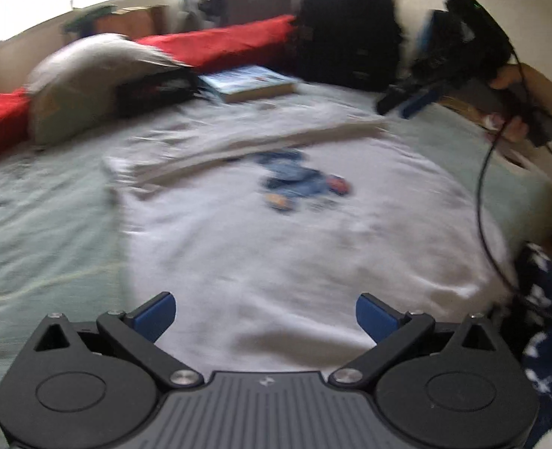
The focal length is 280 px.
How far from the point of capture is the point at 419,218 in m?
0.279

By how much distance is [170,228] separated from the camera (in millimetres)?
255

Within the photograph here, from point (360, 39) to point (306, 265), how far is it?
75.8 cm

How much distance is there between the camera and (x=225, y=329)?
0.590 ft

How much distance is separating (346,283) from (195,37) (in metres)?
1.046

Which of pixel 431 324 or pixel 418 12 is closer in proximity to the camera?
pixel 431 324

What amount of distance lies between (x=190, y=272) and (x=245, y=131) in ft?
0.857

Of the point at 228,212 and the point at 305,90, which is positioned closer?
the point at 228,212

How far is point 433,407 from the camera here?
4.4 cm

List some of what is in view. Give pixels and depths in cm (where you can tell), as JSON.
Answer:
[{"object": "white T-shirt", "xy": [277, 246], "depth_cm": 24.0}, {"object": "cable", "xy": [479, 202]}]

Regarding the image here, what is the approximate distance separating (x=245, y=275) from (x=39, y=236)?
26.0 cm

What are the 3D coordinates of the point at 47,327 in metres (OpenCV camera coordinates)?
(-0.078, 0.035, 0.066)

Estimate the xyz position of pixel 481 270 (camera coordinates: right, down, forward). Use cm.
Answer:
(21.9, 4.7, 23.5)

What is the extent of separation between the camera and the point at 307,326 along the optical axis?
18.2cm

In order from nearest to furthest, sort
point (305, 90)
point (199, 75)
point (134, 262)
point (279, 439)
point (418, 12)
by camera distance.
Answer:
point (279, 439), point (134, 262), point (305, 90), point (199, 75), point (418, 12)

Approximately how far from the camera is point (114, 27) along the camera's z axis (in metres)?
1.187

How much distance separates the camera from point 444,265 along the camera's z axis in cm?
23.5

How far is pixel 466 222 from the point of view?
0.284 m
